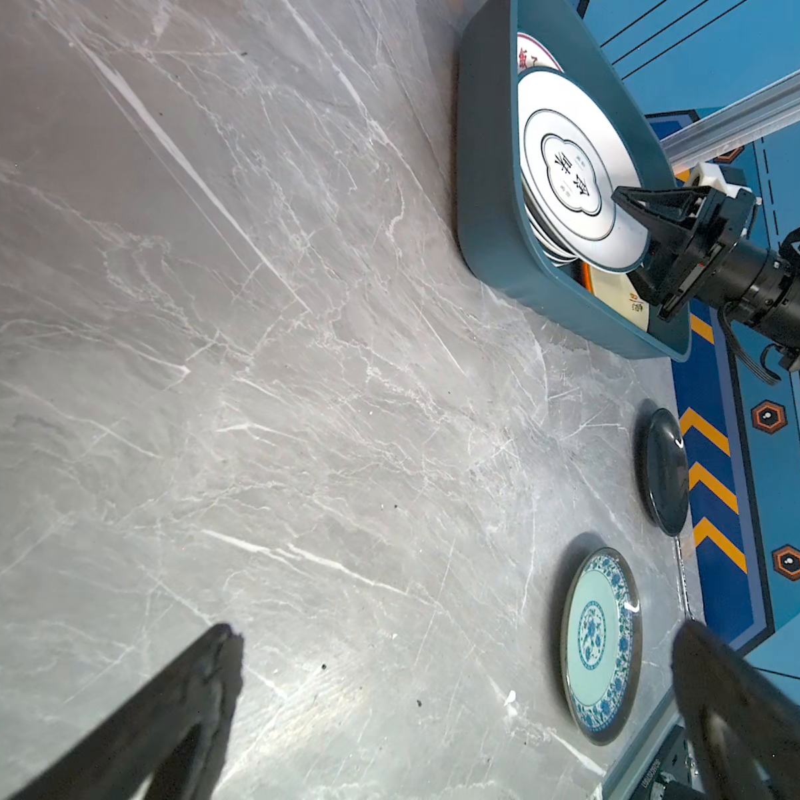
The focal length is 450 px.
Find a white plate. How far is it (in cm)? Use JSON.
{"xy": [574, 154], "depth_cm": 42.5}
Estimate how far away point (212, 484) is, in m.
0.201
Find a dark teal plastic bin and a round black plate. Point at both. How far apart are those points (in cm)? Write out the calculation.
Dark teal plastic bin: at (503, 254), depth ≈ 31.3 cm
Round black plate: at (663, 457), depth ≈ 59.2 cm
Gap across the image ≈ 29.4 cm
Depth gap = 59.2 − 31.3 = 27.9 cm
Distance = √(gap across the image² + depth gap²) = √(29.4² + 27.9²) = 40.5 cm
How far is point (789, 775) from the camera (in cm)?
6.6
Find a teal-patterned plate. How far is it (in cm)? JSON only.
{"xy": [601, 640], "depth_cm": 43.2}
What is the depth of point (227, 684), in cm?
8.5
